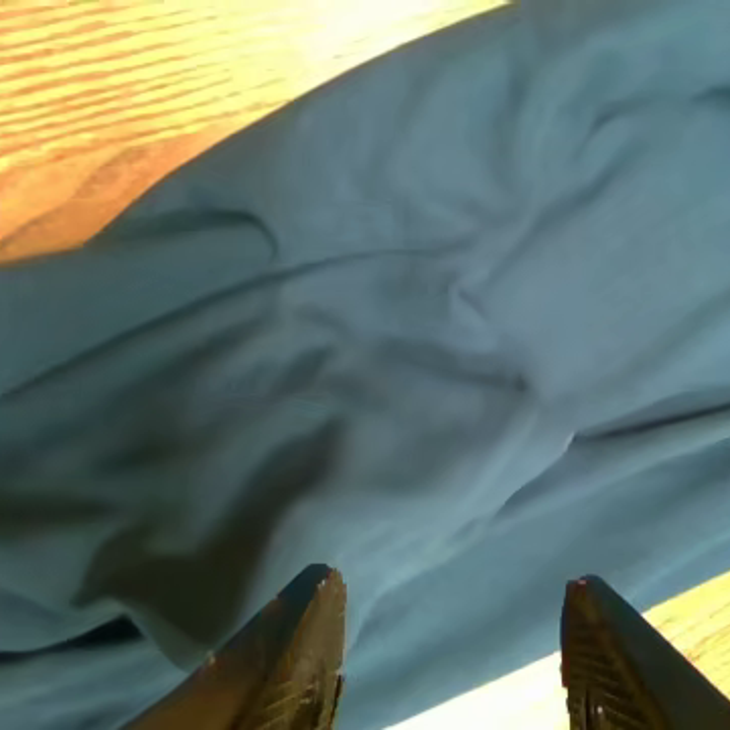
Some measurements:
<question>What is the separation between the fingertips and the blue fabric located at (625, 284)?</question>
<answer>Looks like 0.224 metres.</answer>
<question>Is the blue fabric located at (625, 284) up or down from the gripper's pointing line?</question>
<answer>Move down.</answer>
